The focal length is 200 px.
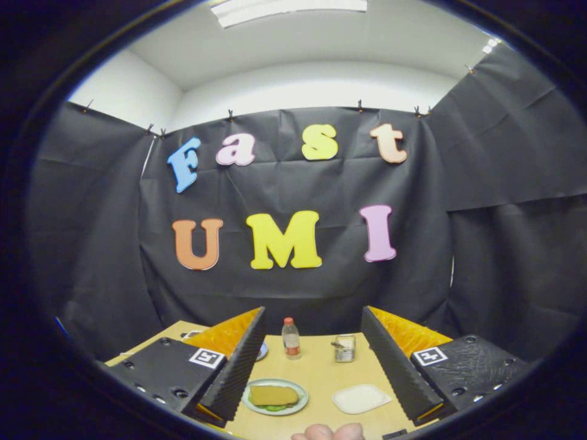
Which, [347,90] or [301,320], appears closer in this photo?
[301,320]

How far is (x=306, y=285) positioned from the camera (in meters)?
0.925

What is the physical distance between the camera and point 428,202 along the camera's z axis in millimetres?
842

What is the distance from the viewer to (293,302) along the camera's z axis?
91.3cm

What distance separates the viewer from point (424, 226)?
839mm

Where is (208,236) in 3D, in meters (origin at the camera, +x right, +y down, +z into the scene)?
(-0.467, 0.101, 0.999)

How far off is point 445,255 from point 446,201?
331 millimetres

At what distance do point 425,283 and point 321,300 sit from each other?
55.4cm

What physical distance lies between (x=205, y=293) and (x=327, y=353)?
72.9cm

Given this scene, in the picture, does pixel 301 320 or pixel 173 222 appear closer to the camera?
pixel 301 320

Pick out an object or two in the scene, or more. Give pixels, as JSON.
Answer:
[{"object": "greens", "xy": [273, 407]}, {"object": "plate", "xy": [299, 403]}]

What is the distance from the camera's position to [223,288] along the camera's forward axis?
0.954 meters

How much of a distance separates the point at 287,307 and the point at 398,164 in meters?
1.047

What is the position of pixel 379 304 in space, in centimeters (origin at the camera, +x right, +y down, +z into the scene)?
(43.7, 50.7, 86.9)

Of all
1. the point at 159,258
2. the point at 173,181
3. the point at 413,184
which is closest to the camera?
the point at 413,184

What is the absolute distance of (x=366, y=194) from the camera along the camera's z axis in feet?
3.037

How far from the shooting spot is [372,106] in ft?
3.117

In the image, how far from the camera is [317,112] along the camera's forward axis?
0.983m
